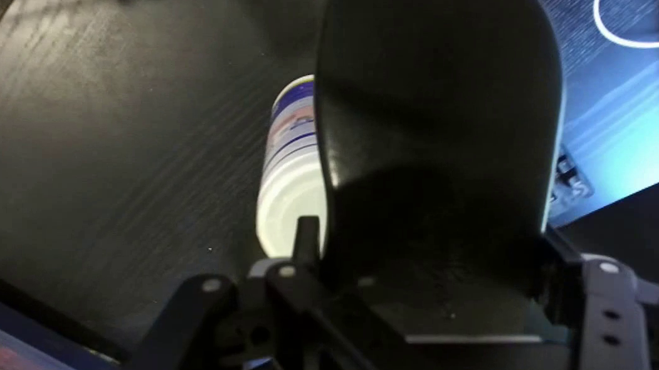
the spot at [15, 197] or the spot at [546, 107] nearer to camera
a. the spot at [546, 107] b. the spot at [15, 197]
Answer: a.
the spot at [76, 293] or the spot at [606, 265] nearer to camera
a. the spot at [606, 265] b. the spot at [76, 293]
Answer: a.
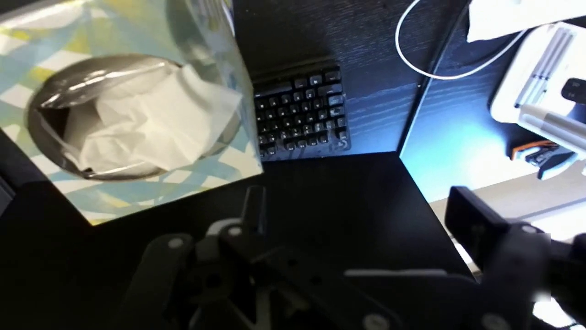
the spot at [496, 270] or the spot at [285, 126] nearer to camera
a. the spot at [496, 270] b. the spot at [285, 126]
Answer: a.
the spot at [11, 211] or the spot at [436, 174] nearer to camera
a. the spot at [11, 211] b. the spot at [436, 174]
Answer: a.
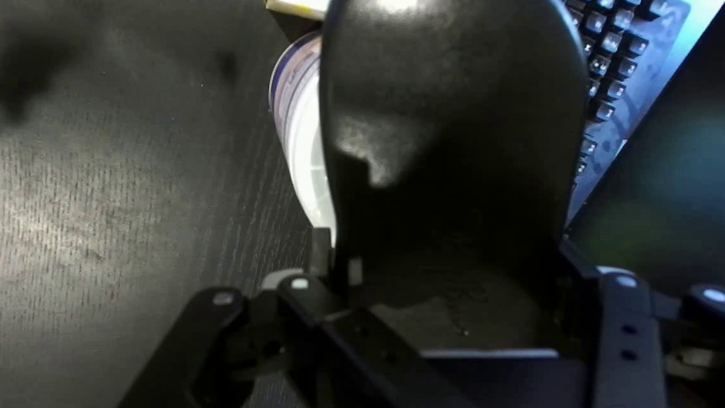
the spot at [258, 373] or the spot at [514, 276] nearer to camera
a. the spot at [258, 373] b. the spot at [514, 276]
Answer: a.
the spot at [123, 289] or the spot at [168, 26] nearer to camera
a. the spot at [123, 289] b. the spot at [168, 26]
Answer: b.
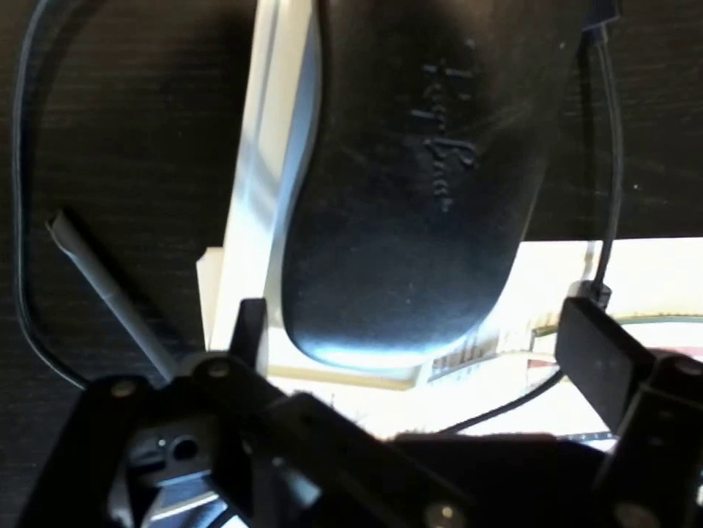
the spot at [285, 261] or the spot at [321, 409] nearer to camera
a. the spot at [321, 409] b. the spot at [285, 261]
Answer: a.
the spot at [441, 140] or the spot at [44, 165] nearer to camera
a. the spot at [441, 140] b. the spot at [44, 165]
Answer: a.
